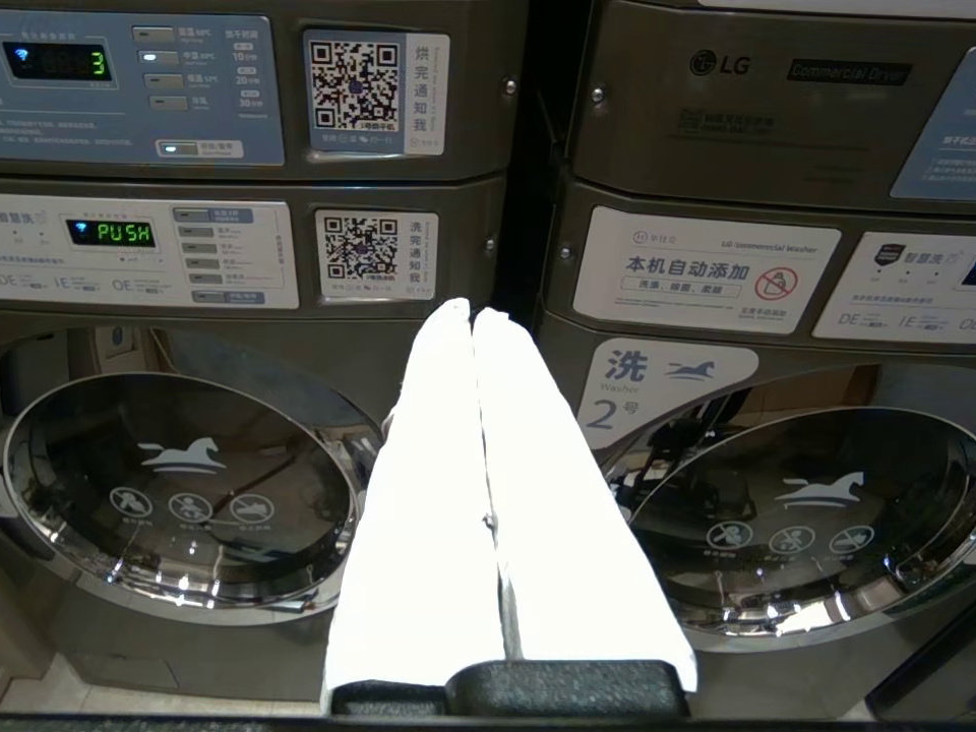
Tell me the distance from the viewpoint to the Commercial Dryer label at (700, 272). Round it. 56 centimetres.
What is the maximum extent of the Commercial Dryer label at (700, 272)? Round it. Estimated 20 centimetres.
